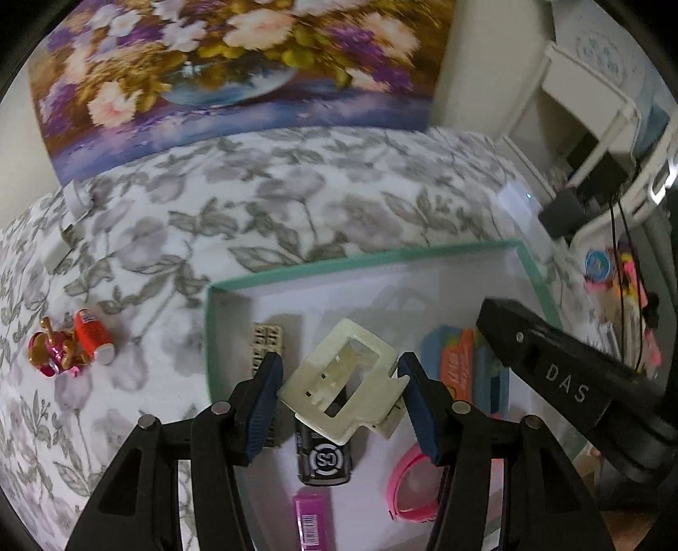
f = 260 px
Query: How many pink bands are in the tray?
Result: There is one pink band in the tray.
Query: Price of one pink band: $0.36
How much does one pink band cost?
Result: $0.36
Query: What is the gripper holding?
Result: A cream-coloured plastic object
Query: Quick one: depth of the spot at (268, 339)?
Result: around 0.159 meters
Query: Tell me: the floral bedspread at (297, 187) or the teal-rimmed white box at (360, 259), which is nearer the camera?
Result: the teal-rimmed white box
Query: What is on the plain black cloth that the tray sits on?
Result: The cloth isn't plain black; it is white with a grey floral pattern, and a small shiny figure and a small red object are on it beside the tray.
